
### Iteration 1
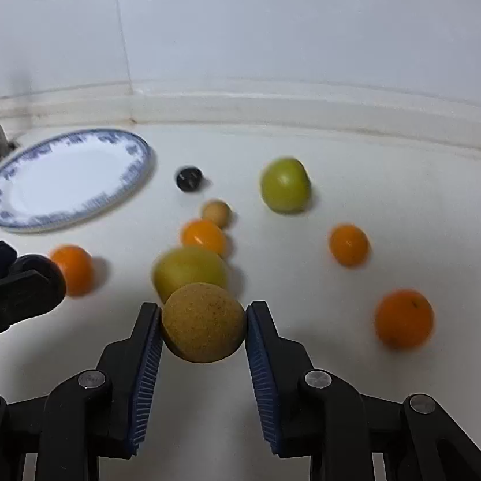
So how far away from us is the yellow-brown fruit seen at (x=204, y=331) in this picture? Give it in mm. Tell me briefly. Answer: Depth: 112 millimeters.

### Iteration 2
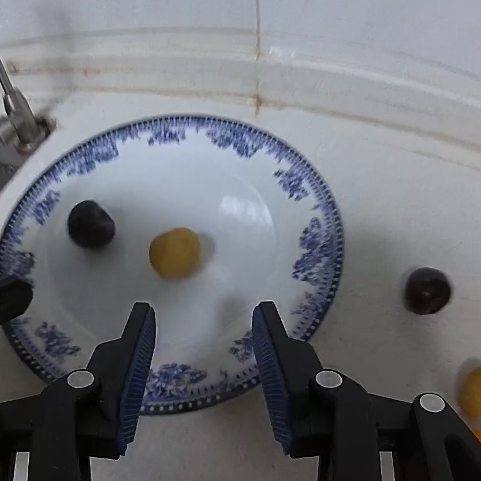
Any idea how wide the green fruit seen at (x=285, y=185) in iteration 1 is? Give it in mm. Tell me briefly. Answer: About 47 millimeters.
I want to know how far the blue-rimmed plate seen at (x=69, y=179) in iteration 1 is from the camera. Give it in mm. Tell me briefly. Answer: About 412 millimeters from the camera.
